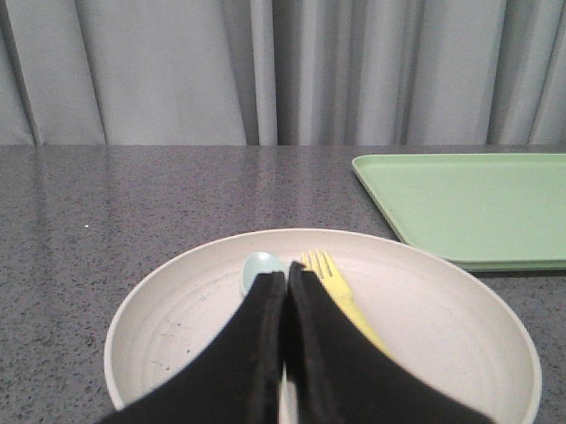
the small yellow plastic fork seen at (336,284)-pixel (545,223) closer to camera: The small yellow plastic fork seen at (336,284)
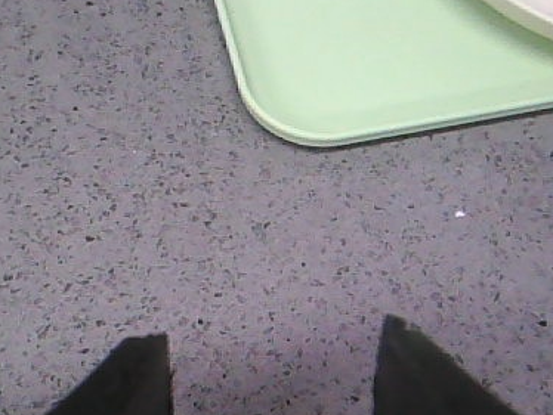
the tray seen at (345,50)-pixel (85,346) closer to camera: Pixel (85,346)
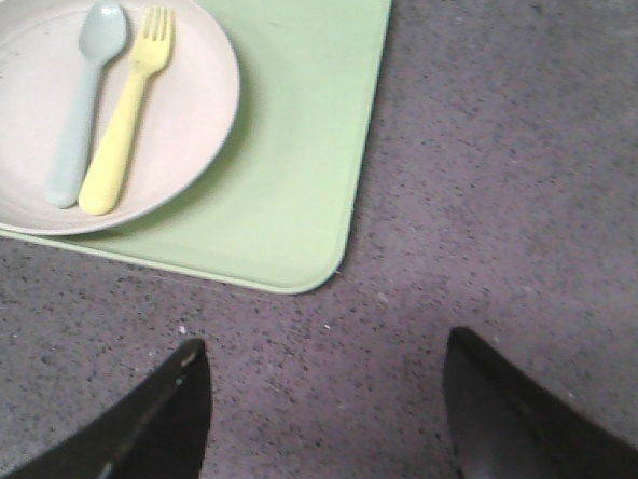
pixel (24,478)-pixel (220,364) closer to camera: Pixel (24,478)
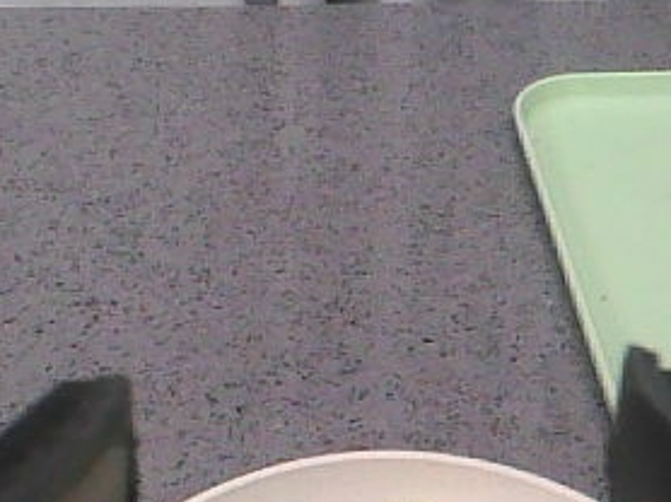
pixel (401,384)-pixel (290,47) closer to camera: Pixel (401,384)
